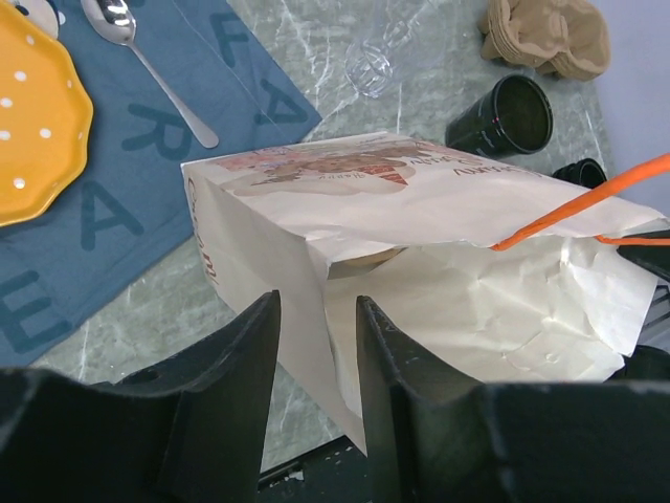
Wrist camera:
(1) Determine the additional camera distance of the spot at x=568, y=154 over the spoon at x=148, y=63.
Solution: 24.7 centimeters
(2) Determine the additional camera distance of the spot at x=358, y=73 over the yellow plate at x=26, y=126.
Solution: 14.9 centimeters
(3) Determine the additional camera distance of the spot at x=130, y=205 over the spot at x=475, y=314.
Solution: 7.1 centimeters
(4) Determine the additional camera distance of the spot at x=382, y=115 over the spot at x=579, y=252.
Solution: 22.5 centimeters
